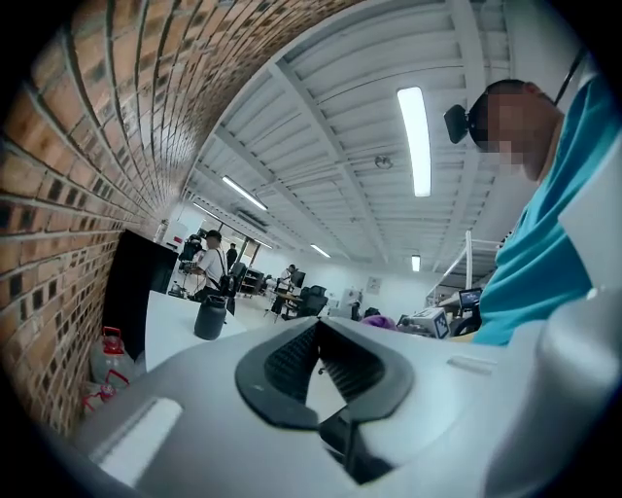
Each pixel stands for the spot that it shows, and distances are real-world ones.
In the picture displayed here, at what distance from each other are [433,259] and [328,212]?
3591 mm

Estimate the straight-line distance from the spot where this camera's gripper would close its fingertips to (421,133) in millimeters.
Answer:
1502

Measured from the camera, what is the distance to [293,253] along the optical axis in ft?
17.148

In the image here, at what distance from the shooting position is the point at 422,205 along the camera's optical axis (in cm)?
217.7

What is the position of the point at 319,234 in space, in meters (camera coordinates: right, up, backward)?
(0.189, 0.346, -4.655)

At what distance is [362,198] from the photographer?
239.1cm

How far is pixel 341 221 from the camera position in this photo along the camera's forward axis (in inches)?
143.65

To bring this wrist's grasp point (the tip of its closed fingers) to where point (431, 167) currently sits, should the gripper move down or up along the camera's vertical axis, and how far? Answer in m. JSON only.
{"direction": "up", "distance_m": 0.810}

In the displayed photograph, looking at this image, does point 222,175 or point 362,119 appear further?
point 222,175

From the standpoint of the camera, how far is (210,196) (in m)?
4.275

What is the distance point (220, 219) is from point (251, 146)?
332.9 centimetres

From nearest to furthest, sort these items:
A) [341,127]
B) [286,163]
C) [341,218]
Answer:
[341,127] < [286,163] < [341,218]

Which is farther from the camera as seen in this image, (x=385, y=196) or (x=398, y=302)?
(x=398, y=302)

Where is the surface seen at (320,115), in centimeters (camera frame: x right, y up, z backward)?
(7.6, 143.9, -130.9)

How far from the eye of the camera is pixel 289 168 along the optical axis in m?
2.420

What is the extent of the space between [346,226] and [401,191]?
184.1cm

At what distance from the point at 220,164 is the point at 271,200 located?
1503 millimetres

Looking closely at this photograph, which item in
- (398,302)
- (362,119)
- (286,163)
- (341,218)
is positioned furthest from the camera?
(398,302)

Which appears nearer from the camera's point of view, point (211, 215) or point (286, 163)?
point (286, 163)

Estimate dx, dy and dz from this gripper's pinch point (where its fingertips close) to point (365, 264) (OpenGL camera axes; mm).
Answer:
(1794, -575, -4755)

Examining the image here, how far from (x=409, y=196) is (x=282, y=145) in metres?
2.188

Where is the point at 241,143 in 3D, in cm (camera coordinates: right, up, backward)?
(-120.9, 172.6, -204.8)

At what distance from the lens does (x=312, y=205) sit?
336.6 centimetres

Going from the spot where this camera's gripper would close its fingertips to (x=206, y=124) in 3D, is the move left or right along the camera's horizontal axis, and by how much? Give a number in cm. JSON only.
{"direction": "left", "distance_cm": 100.1}

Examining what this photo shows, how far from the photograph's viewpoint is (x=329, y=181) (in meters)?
2.429

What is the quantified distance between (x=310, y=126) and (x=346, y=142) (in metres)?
0.497

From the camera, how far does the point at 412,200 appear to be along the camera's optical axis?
217.7cm
